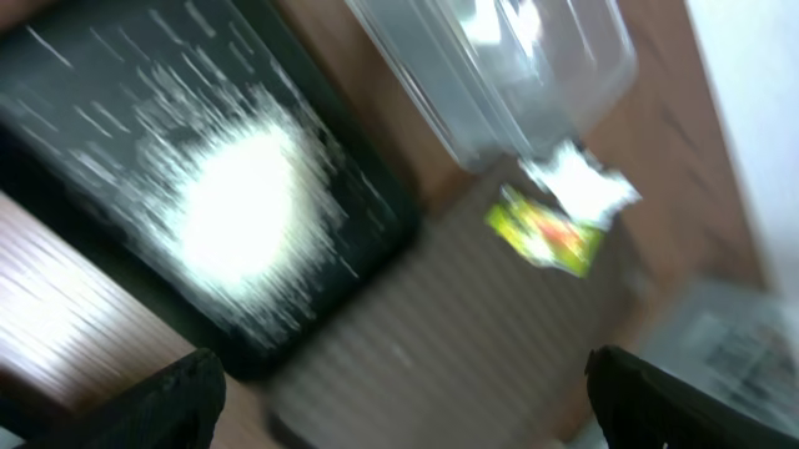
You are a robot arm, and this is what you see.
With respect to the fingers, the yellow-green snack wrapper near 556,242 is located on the right.
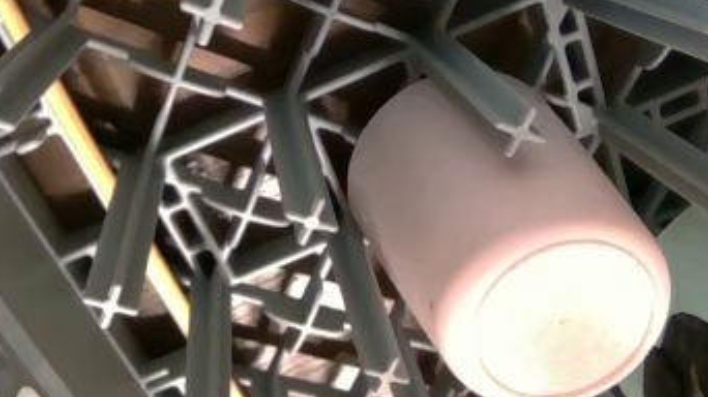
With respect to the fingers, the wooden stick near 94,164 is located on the left.
